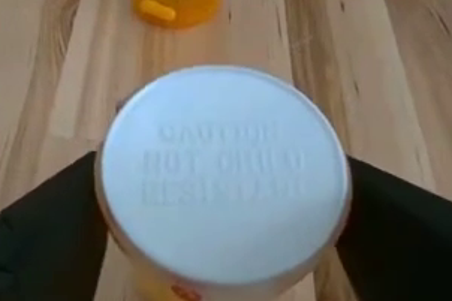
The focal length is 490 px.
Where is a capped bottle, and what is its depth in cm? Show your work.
Location: (223, 175)
Endpoints: (153, 82), (287, 289)
Apparent span = √((287 − 153)² + (289 − 82)²) = 247 px
True span ≈ 4.6 cm
Depth = focal length × true span / apparent span = 490 × 4.6 / 247 = 9.1 cm
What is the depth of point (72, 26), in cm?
20.0
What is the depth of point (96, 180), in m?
0.09
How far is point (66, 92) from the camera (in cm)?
18.0
